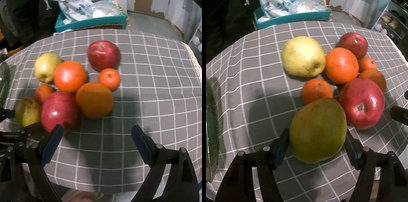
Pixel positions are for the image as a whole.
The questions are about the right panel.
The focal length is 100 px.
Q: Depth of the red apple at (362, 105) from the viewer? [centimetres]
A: About 9.7 centimetres.
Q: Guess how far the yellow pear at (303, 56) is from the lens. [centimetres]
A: It's roughly 11.5 centimetres from the lens.
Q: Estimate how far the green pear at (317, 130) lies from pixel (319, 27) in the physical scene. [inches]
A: Best guess: 10.1 inches.
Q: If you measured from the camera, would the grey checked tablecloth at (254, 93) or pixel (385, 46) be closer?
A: That would be the grey checked tablecloth at (254, 93).
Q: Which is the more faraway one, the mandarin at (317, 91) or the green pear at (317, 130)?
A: The mandarin sits farther back.
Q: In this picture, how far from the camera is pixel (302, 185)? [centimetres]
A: Approximately 10.0 centimetres.
